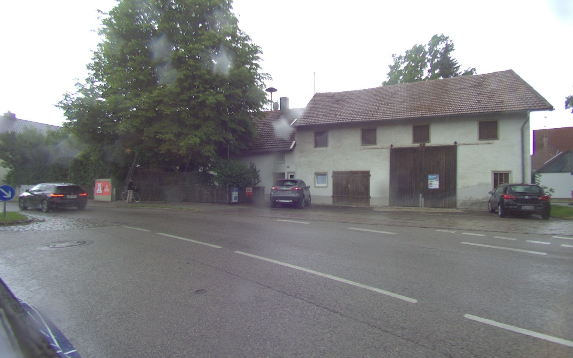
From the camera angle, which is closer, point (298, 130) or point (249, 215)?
point (249, 215)

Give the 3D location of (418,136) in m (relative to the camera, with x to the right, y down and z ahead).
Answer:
(8.21, -2.43, 17.94)

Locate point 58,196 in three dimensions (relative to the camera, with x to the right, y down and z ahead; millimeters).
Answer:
(-10576, 833, 14077)

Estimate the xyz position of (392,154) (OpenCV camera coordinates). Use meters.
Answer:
(6.80, -1.39, 18.39)

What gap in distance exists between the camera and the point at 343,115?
1982cm

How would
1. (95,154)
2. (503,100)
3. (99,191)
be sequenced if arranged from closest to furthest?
(503,100), (95,154), (99,191)

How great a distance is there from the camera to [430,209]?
643 inches

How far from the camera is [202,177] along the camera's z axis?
1829cm

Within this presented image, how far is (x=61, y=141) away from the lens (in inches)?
914

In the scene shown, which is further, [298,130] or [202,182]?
[298,130]

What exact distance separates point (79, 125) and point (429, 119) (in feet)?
65.7

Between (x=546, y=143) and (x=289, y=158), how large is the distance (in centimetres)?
3936

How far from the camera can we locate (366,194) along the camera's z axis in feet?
62.2

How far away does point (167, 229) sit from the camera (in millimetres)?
9296

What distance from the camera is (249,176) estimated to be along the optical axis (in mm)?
17455

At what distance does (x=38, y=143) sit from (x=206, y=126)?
17.5 metres

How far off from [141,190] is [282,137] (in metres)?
10.6

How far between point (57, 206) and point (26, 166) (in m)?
15.6

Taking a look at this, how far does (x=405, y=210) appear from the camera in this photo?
1609 centimetres

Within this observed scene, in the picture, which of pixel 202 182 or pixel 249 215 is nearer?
pixel 249 215

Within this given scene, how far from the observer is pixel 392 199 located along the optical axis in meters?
18.3

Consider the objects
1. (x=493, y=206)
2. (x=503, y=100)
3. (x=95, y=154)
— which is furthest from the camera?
(x=95, y=154)

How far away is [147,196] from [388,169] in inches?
626
